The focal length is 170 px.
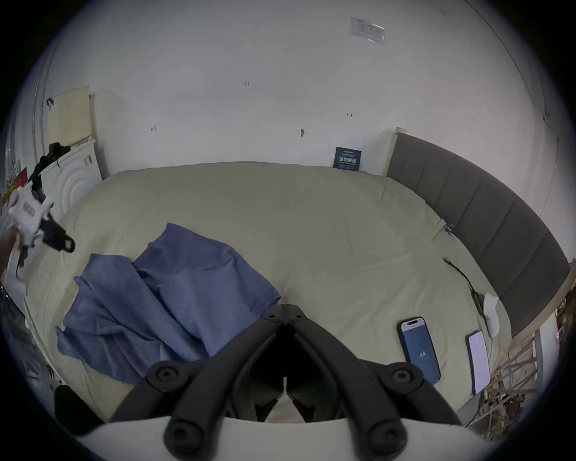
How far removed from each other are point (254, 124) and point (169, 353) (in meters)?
1.035

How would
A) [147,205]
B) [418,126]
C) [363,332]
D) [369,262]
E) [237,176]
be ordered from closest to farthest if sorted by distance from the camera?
[363,332]
[369,262]
[147,205]
[237,176]
[418,126]

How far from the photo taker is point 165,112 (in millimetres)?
702

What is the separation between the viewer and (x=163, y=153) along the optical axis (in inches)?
34.11

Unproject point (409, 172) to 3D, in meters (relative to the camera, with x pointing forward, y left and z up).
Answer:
(0.720, -0.645, 0.310)

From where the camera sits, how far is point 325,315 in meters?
0.268

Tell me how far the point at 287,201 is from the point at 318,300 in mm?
346

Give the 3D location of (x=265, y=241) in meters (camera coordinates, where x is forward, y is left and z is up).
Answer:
(0.397, 0.054, -0.024)

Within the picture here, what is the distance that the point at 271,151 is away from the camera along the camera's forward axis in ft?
3.091

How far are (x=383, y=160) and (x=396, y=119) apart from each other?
30.2 centimetres

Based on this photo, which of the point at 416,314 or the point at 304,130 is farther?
the point at 304,130

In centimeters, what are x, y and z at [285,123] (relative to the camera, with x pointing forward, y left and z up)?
(84.9, 1.4, 60.9)

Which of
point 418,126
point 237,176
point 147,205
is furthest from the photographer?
point 418,126

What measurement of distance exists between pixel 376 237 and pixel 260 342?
1.463 feet

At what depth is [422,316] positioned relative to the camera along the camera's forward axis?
25.5 cm

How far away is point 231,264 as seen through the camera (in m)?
0.310

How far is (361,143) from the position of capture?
0.925m

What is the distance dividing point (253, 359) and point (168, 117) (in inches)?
49.16

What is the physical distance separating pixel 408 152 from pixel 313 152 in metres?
0.562

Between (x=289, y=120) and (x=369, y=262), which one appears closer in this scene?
(x=369, y=262)

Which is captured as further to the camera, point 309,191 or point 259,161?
point 259,161

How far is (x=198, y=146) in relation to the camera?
88.0 cm

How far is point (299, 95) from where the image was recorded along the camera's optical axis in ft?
2.459
